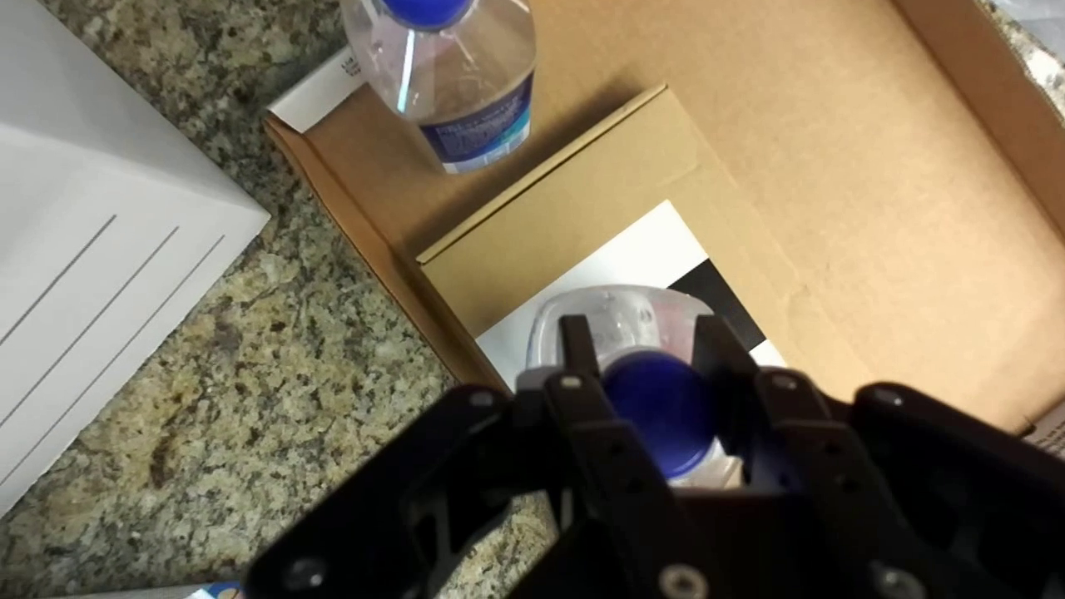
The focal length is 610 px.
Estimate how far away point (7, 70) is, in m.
0.20
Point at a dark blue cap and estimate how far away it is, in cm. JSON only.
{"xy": [661, 412], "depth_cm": 14.4}
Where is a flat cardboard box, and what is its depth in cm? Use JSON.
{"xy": [574, 225], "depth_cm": 32.1}
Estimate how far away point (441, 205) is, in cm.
34.3
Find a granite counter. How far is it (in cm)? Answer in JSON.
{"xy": [250, 399], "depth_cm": 34.9}
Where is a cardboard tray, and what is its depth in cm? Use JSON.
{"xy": [865, 109], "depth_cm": 35.0}
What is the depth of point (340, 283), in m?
0.35
